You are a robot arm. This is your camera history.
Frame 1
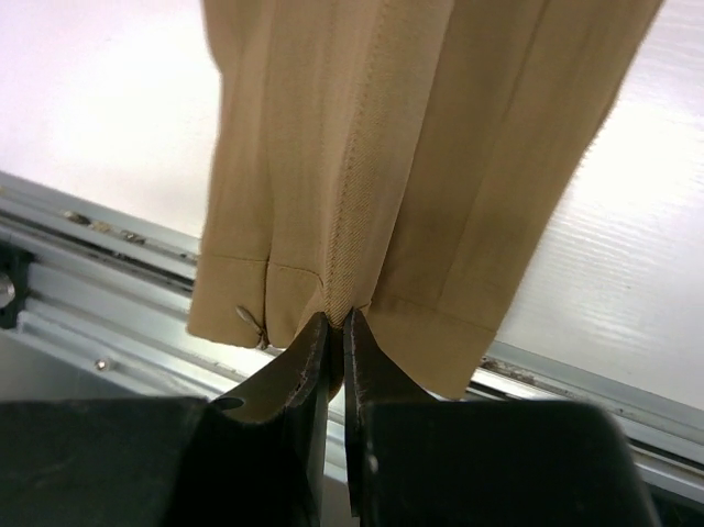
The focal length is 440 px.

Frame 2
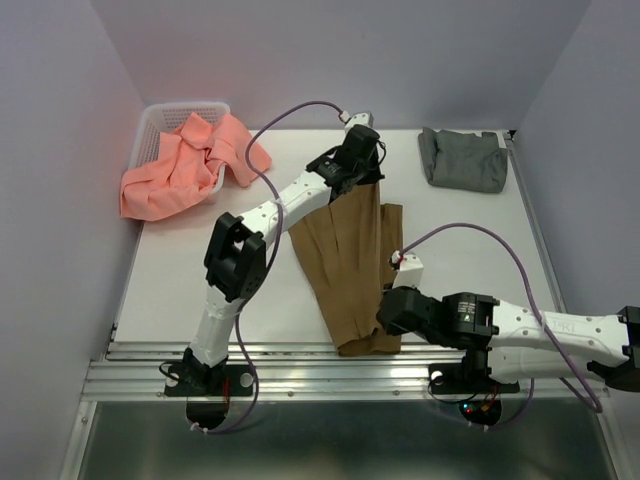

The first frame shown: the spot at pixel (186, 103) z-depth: 28.1 cm
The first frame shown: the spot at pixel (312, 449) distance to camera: 7.3 cm
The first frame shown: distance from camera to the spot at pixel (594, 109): 21.7 cm
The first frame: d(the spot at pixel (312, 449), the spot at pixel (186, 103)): 27.0 cm
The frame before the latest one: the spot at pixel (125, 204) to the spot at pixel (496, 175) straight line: 24.9 cm
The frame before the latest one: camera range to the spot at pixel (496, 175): 23.0 cm
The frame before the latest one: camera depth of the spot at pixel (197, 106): 28.0 cm
